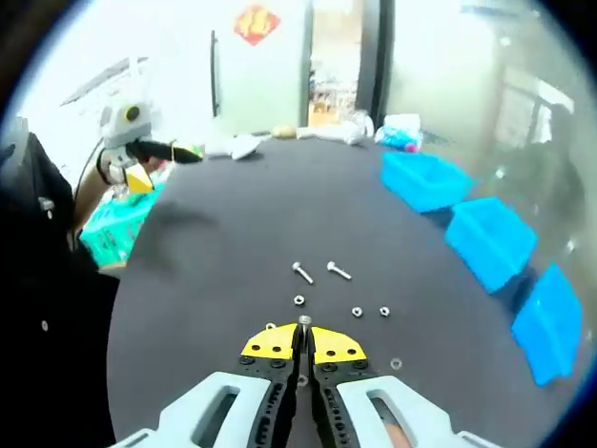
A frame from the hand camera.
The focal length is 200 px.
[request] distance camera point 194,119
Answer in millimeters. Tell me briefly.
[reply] Around 1344 mm.
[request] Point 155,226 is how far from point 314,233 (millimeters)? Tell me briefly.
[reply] Looks like 224 mm.
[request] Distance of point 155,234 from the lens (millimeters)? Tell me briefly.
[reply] Roughly 224 mm from the viewpoint.
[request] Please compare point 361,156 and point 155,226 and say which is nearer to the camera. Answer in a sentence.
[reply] That would be point 155,226.
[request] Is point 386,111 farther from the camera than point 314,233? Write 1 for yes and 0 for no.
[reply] 1
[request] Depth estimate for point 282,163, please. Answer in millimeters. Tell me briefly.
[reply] Roughly 389 mm from the viewpoint.
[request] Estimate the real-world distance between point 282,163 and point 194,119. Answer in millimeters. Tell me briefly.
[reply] Best guess: 1469 mm.
